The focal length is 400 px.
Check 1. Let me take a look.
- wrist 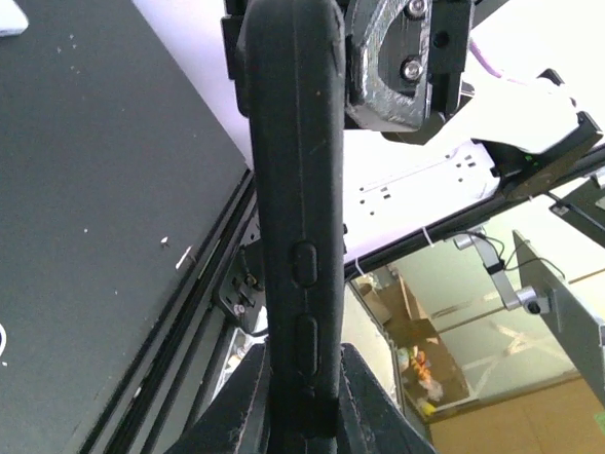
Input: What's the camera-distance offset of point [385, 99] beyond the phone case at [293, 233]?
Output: Around 5.4 centimeters deeper.
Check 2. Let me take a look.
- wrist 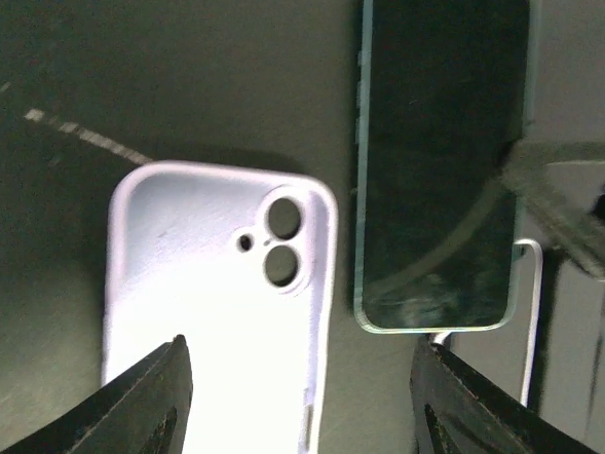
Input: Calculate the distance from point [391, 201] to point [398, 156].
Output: approx 1.9 centimeters
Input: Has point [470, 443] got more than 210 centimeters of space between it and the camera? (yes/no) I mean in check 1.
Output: yes
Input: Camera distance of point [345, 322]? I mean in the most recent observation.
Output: 17.4 centimeters.
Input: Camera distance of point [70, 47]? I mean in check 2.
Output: The camera is 10.9 centimeters from point [70, 47].
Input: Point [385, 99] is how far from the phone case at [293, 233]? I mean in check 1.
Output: 7.0 centimeters or so.
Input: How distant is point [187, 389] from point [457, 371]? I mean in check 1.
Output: Just about 374.7 centimeters.
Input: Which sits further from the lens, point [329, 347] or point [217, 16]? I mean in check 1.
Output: Point [217, 16] sits farther back.
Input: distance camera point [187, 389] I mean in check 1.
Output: It's roughly 36.7 centimeters from the lens.
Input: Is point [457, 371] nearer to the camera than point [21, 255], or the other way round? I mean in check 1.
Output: Point [21, 255].
